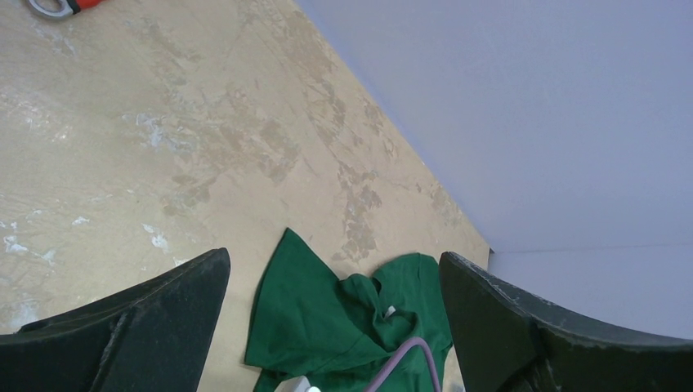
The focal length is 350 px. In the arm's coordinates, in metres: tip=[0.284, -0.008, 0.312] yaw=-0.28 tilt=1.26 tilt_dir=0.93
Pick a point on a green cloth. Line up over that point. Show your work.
Green cloth: pixel (324, 336)
Spot straight below the gripper: (115, 274)
Error right in the image ≈ 0.228 m
Error up in the image ≈ -0.072 m
Image right, in the arm's axes = (cos(yaw), sin(yaw)) = (cos(-0.28), sin(-0.28)) = (0.961, -0.276)
Image up, in the arm's axes = (-sin(yaw), cos(yaw)) = (0.276, 0.961)
Move = error right * image right + error up * image up = 0.228 * (0.961, -0.276) + (-0.072) * (0.276, 0.961) = (0.199, -0.132) m
New position = tip + move = (0.284, -0.008) + (0.199, -0.132) = (0.483, -0.140) m
Length of the move = sqrt(0.199^2 + (-0.132)^2) = 0.239 m
Lined up before the move (within 0.02 m)? 0.239 >= 0.02, so no
